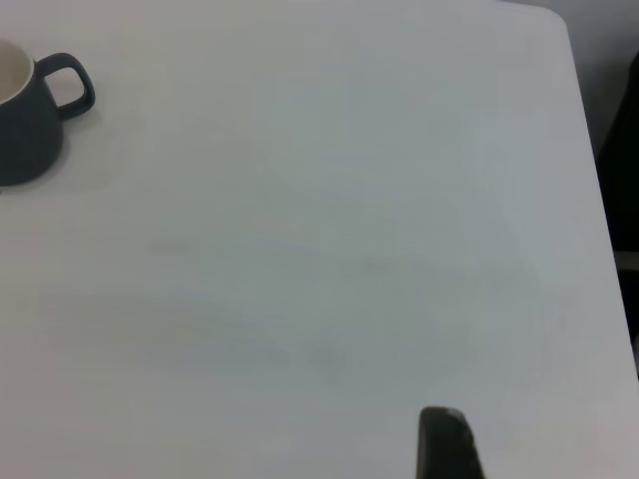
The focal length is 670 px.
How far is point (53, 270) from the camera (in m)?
0.506
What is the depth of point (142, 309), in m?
0.497
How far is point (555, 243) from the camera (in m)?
0.562
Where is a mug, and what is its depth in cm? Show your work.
Location: (16, 127)
Edges: (31, 57), (31, 179)
Apparent span = 179 - 57 = 122 px
Physical span ≈ 9.6 cm
Distance = focal length * physical span / apparent span = 670 * 9.6 / 122 = 52.7 cm
